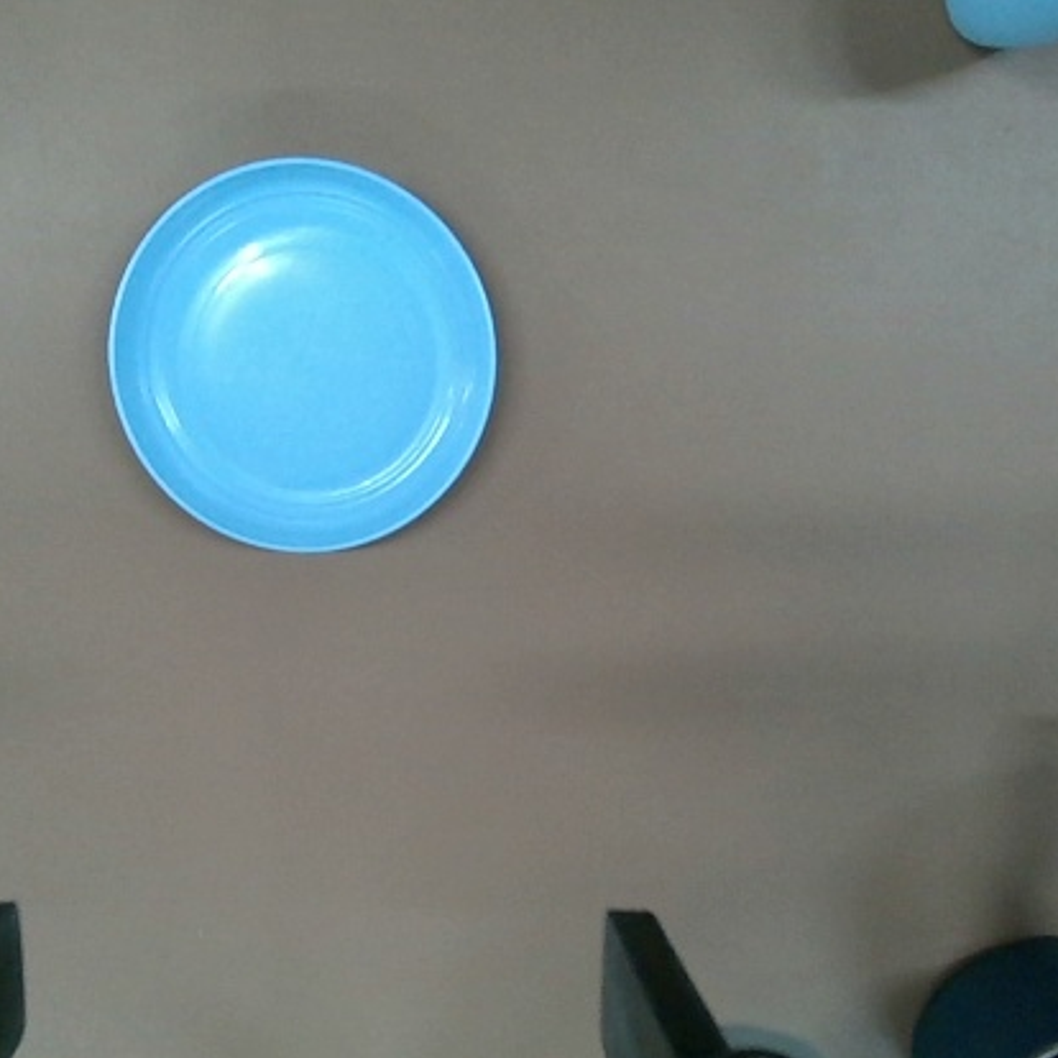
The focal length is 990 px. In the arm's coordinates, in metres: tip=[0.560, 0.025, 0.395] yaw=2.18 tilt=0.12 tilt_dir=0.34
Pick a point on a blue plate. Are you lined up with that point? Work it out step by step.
Blue plate: at (305, 325)
Spot straight below the gripper: (381, 523)
Offset right in the image ≈ -0.039 m
Offset up in the image ≈ 0.104 m
Image right, in the arm's axes = (cos(yaw), sin(yaw)) = (cos(2.18), sin(2.18)) = (-0.572, 0.820)
Image up, in the arm's axes = (-sin(yaw), cos(yaw)) = (-0.820, -0.572)
Move = offset right × image right + offset up × image up = -0.039 × (-0.572, 0.820) + 0.104 × (-0.820, -0.572) = (-0.063, -0.091) m
New position = tip + move = (0.560, 0.025) + (-0.063, -0.091) = (0.497, -0.066) m
Distance to move = √((-0.063)² + (-0.091)²) = 0.111 m
Lined up (within 0.02 m)? 0.111 ≥ 0.02, so no
